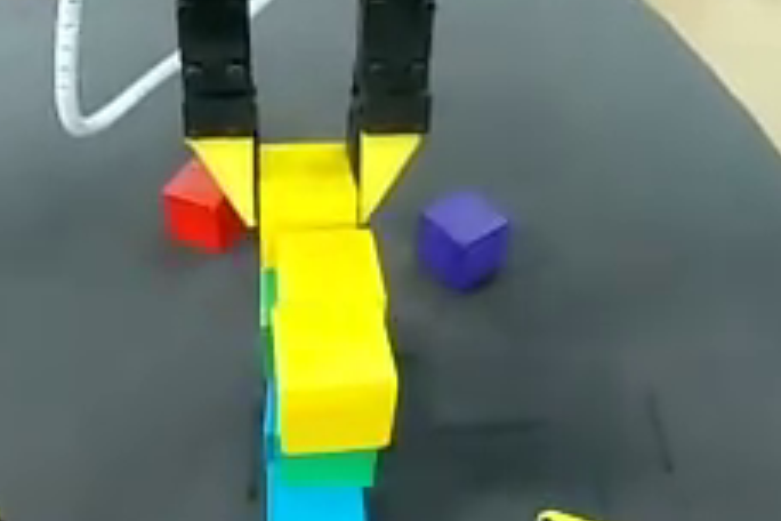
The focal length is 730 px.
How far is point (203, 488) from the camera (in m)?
0.254
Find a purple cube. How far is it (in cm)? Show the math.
Position in the image: (460, 227)
Edges: (464, 193), (464, 289)
Apparent span = 289 - 193 = 96 px
True span ≈ 4.5 cm
Distance from the camera = focal length · true span / apparent span = 730 · 4.5 / 96 = 34.2 cm
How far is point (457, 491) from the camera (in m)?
0.251
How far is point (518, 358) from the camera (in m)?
0.299
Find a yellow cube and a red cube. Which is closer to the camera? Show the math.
Yellow cube: pixel (330, 347), depth ≈ 18.9 cm
Red cube: pixel (193, 207), depth ≈ 34.0 cm
Comparison: 18.9 < 34.0
Closer: yellow cube
